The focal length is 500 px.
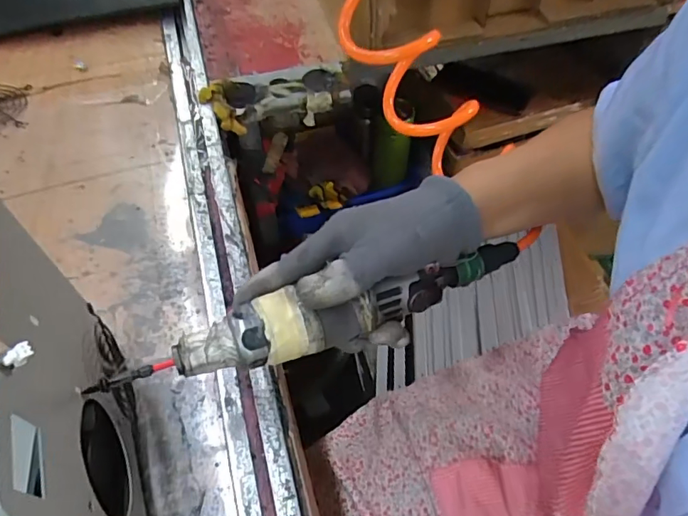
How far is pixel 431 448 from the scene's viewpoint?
0.426m

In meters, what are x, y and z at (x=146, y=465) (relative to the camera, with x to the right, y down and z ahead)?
(-0.134, 0.141, 0.337)

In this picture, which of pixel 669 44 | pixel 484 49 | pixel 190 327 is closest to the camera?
pixel 669 44

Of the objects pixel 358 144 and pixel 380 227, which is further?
pixel 358 144

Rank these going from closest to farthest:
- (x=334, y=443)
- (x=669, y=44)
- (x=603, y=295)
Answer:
(x=669, y=44), (x=334, y=443), (x=603, y=295)

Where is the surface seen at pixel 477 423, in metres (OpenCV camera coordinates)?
(0.110, 0.136, 0.409)

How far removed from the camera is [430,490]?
41.5 cm

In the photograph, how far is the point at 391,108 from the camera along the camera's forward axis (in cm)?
36.3

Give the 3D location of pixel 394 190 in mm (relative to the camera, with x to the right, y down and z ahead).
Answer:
(91, -121, 892)

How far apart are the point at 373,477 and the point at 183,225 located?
285mm

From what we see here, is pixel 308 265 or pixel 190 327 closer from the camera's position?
pixel 308 265

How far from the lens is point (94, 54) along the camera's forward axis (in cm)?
56.0

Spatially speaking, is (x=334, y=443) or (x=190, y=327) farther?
(x=334, y=443)

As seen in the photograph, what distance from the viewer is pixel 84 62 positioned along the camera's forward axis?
552 millimetres

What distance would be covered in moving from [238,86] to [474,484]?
45.3 centimetres

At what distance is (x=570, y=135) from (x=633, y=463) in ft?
0.821

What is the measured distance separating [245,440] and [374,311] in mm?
131

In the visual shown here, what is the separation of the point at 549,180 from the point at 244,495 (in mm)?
304

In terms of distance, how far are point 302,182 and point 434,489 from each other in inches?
24.21

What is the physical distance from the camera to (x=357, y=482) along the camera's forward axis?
455 millimetres

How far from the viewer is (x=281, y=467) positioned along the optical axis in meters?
0.334

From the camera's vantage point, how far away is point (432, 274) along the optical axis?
1.086ft

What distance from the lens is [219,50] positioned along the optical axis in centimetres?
57.2
